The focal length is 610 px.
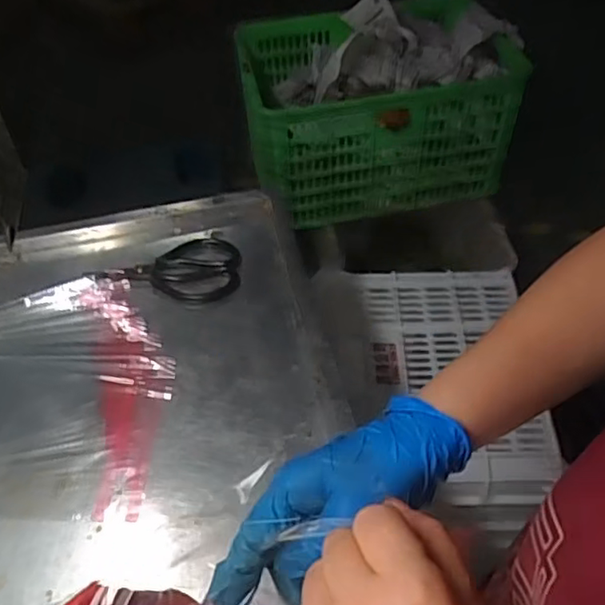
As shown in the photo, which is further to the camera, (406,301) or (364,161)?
(364,161)

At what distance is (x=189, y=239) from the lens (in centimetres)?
75.0

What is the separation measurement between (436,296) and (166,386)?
20.61 inches

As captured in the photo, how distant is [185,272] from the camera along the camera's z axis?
729 millimetres

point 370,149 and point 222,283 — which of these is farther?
point 370,149

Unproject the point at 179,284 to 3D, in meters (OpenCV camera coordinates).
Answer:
(-0.145, -0.018, 0.719)

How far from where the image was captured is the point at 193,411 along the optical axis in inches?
23.71

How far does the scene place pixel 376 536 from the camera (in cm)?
23.1

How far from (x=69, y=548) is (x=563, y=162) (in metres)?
1.82

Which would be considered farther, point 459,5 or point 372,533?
point 459,5

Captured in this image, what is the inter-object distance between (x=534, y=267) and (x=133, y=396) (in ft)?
4.82

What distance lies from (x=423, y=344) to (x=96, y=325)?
491 millimetres

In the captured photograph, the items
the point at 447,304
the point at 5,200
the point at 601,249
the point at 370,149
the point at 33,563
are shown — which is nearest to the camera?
the point at 601,249

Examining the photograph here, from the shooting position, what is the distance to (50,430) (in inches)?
23.39

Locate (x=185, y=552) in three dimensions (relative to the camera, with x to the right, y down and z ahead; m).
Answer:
(-0.102, 0.218, 0.508)

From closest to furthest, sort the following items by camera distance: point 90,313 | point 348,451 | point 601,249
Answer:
point 348,451, point 601,249, point 90,313

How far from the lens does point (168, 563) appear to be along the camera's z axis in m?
0.50

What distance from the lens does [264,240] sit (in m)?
0.75

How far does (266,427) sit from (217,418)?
51 millimetres

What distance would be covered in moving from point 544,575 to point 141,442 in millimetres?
415

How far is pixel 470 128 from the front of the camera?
4.608 feet

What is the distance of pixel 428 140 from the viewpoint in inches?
55.10

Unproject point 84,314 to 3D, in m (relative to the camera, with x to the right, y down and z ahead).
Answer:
(-0.248, 0.016, 0.692)
